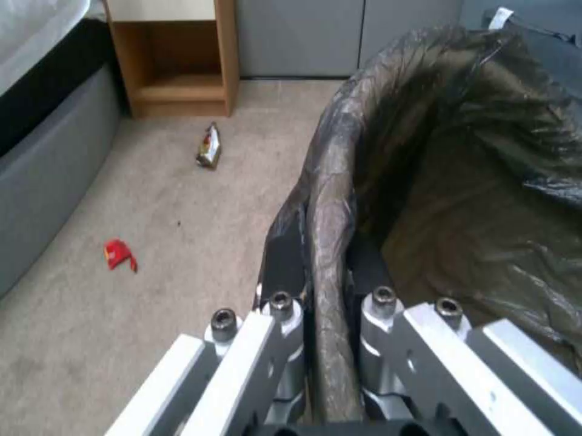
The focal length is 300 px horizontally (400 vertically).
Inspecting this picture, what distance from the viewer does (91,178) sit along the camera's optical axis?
916 millimetres

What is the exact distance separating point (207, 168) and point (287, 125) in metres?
0.372

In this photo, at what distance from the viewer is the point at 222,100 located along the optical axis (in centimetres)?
123.4

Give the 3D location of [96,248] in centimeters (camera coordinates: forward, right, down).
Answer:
(76.6, -49.9, 5.4)

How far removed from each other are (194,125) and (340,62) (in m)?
0.750

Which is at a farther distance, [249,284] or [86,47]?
[86,47]

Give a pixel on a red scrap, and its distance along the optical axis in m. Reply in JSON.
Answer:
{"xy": [119, 254], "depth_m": 0.746}

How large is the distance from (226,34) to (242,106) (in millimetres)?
231

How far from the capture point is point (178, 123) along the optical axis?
1191mm

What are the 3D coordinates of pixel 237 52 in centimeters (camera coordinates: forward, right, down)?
(138.0, -24.1, -58.8)

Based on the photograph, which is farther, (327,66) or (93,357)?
(327,66)

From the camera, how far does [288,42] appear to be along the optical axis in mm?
1418

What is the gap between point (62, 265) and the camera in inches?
28.63

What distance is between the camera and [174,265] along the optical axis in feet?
2.432

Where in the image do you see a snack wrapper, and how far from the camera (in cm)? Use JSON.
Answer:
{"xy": [209, 147], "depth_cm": 103.6}

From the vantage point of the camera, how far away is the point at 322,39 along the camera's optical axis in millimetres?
1405

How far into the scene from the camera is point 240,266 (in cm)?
74.3

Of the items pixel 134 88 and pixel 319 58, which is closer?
pixel 134 88

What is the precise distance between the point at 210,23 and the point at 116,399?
122.8 cm
